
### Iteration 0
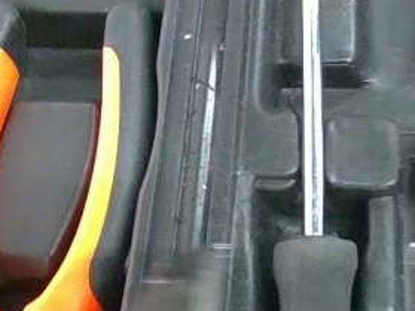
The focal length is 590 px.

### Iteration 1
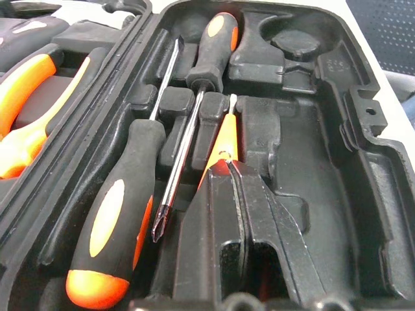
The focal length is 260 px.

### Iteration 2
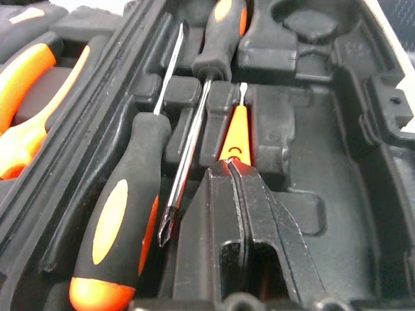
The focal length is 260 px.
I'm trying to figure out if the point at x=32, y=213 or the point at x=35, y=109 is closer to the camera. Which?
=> The point at x=32, y=213
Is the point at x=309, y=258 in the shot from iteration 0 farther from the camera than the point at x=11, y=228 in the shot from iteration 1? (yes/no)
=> Yes
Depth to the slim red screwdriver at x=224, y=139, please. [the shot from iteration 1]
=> 122 mm
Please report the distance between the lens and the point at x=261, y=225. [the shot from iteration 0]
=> 133 mm
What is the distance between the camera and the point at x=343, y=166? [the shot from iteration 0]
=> 134 mm
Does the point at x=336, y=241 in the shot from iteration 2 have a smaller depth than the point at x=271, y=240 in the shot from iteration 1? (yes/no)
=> No
